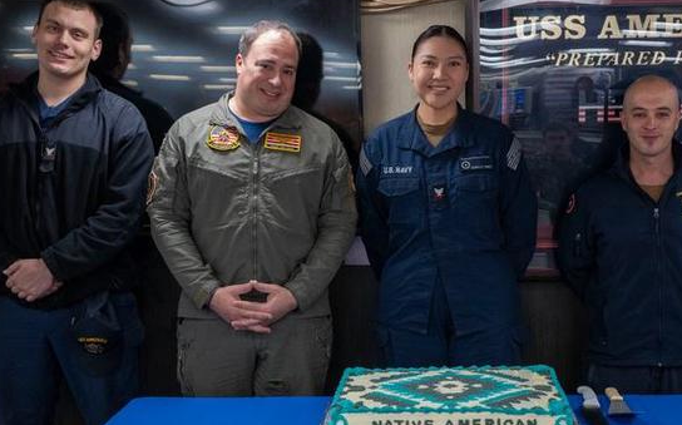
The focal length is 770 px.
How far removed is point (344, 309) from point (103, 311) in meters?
0.93

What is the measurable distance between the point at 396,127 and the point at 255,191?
56 cm

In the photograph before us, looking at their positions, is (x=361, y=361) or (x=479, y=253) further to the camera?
(x=361, y=361)

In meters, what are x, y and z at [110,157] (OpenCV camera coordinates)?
(-0.83, -0.20, 2.83)

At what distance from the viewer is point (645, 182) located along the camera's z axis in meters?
2.62

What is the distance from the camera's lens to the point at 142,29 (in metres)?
3.09

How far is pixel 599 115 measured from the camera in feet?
9.81

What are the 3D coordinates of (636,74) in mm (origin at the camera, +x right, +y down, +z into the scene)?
(1152, -538, 2960)

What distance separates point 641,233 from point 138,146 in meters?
1.80

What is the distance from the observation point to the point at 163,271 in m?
3.17

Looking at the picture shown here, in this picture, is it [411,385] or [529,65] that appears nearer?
[411,385]

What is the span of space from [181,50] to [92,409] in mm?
1394

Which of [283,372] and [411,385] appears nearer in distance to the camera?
[411,385]

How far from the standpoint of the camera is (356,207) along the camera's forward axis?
282 cm

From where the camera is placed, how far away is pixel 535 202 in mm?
2755

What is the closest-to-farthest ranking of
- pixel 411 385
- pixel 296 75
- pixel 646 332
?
pixel 411 385
pixel 646 332
pixel 296 75

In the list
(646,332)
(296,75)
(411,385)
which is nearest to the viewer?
(411,385)

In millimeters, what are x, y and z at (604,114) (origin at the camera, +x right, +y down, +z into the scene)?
(1037, -384, 2989)

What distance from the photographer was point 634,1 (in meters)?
2.93

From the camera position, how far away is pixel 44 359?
283 centimetres

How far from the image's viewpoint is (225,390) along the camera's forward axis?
262 cm

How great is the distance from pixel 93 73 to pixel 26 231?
2.35 feet

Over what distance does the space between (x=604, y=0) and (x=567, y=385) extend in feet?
5.04
